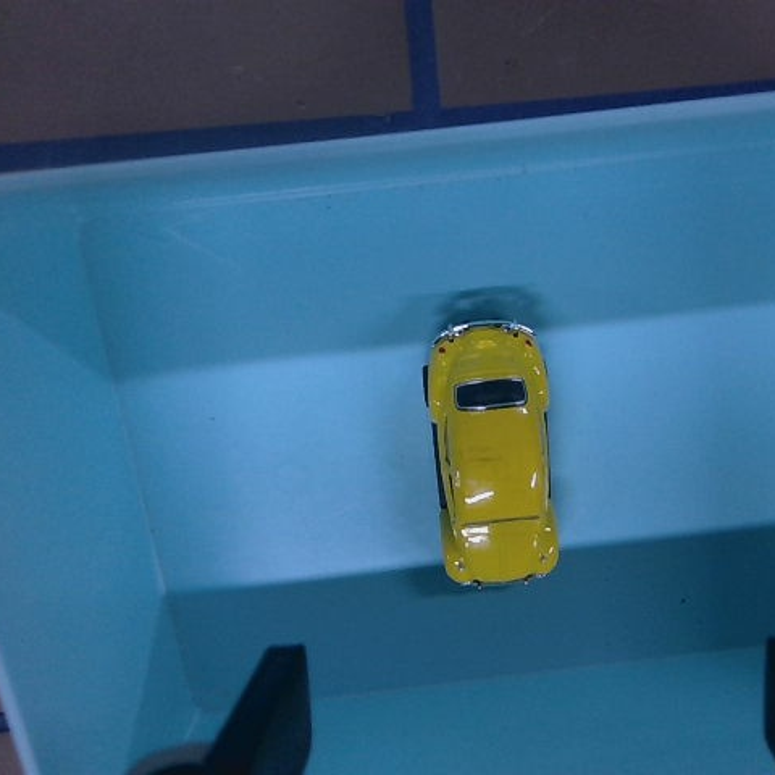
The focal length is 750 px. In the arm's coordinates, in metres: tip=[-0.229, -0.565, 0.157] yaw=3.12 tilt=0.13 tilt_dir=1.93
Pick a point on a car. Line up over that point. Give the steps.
Car: pixel (485, 378)
Where the gripper would land: (494, 478)
Error right in the picture ≈ -0.003 m
Error up in the picture ≈ 0.038 m
Picture right, in the arm's axes = (cos(yaw), sin(yaw)) = (cos(3.12), sin(3.12)) = (-1.000, 0.022)
Picture up, in the arm's axes = (-sin(yaw), cos(yaw)) = (-0.022, -1.000)
Move = error right * picture right + error up * picture up = -0.003 * (-1.000, 0.022) + 0.038 * (-0.022, -1.000) = (0.002, -0.038) m
Target = tip + move = (-0.229, -0.565) + (0.002, -0.038) = (-0.227, -0.603) m
Length of the move = sqrt(0.002^2 + (-0.038)^2) = 0.038 m
Lined up before moving (within 0.02 m)? 0.038 >= 0.02, so no
